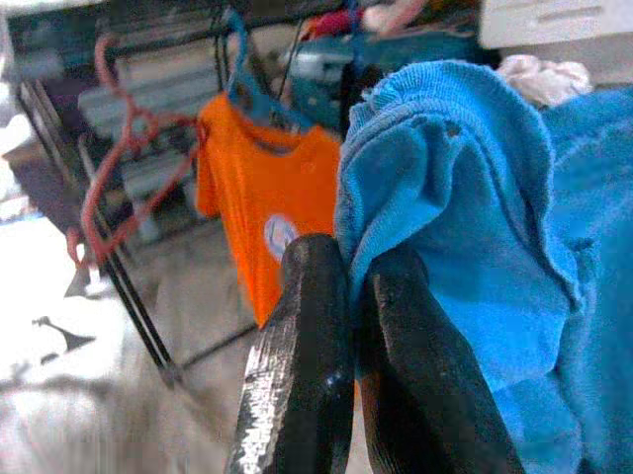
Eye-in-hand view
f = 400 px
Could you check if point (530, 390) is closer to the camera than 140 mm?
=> yes
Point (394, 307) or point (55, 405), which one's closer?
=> point (394, 307)
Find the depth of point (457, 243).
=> about 94 mm
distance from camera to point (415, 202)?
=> about 78 mm
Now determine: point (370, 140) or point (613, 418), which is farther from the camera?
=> point (613, 418)
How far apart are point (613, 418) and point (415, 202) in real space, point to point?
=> about 93 mm
